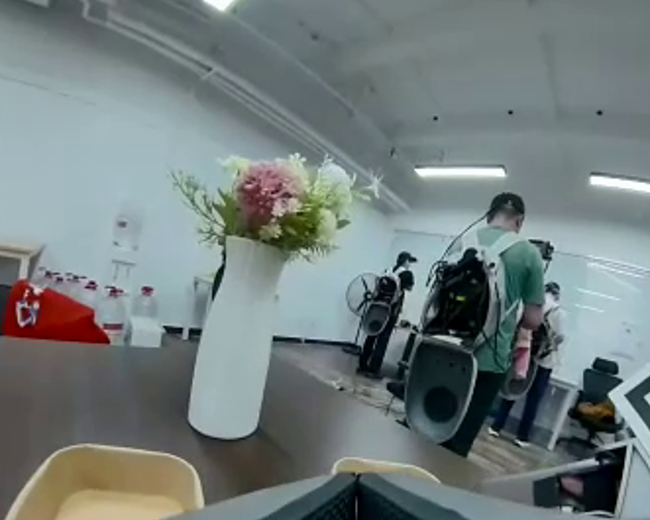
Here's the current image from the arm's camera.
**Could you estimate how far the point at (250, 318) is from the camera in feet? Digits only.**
1.1

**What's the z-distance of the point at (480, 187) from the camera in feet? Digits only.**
14.9

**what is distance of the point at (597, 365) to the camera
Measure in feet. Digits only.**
8.6

